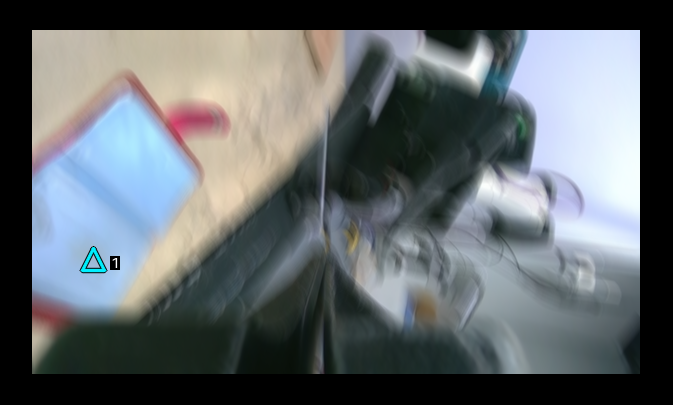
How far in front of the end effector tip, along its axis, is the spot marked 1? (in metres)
0.028

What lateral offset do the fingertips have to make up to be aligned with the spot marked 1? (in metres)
0.158 to the left

